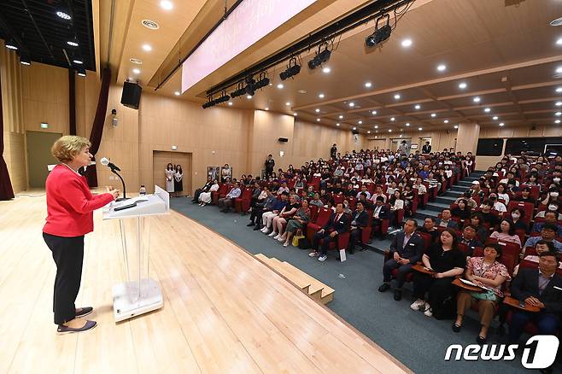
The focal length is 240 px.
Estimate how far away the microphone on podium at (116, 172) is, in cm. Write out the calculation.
Edge pixels: (104, 157), (124, 199)
Real size ≈ 37.7 cm
Size in the image = √((124 − 104)² + (199 − 157)²) = 47 px
Distance = focal length × real size ÷ size in the image = 240 × 37.7 ÷ 47 = 192.5 cm
